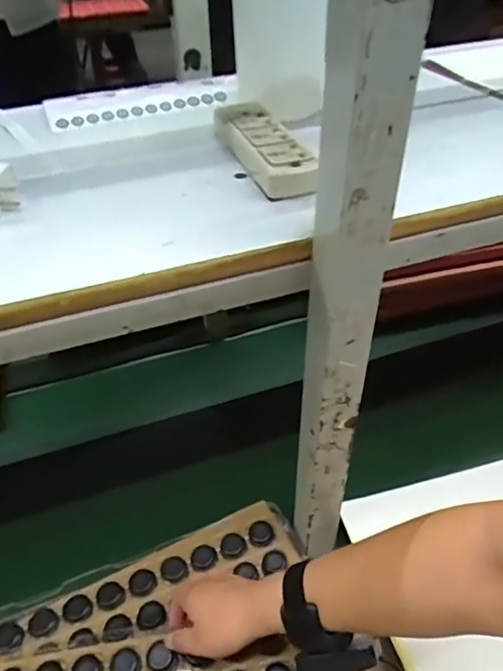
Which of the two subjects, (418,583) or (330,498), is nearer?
(418,583)

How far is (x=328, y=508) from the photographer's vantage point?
579 mm

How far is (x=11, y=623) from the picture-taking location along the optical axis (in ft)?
1.858

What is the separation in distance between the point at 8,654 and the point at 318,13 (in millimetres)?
644

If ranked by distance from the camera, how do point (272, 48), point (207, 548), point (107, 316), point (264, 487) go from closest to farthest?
point (107, 316) → point (272, 48) → point (207, 548) → point (264, 487)

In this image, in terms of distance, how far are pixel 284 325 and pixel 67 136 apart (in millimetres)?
518

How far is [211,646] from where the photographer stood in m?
0.474

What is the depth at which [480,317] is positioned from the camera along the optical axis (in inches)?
39.84

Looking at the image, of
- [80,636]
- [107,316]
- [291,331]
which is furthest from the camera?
[291,331]

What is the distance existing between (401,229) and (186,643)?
416 mm

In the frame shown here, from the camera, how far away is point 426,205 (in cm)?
70.0

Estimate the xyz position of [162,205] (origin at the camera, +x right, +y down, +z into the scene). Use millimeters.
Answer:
(-78, -114, 462)

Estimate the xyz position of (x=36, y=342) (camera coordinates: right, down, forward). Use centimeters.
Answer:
(-14.8, 0.5, 36.3)

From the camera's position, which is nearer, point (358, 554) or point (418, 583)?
point (418, 583)

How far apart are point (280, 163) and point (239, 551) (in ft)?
1.434

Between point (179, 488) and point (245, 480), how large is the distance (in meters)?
0.090

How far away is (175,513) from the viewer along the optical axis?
27.64 inches

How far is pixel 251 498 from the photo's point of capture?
2.331ft

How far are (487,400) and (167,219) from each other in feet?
2.181

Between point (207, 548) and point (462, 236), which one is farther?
point (207, 548)

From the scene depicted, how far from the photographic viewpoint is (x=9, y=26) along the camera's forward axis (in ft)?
7.262

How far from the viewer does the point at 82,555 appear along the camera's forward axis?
68.0cm

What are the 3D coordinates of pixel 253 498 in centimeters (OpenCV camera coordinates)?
(0.3, 21.9, 71.0)
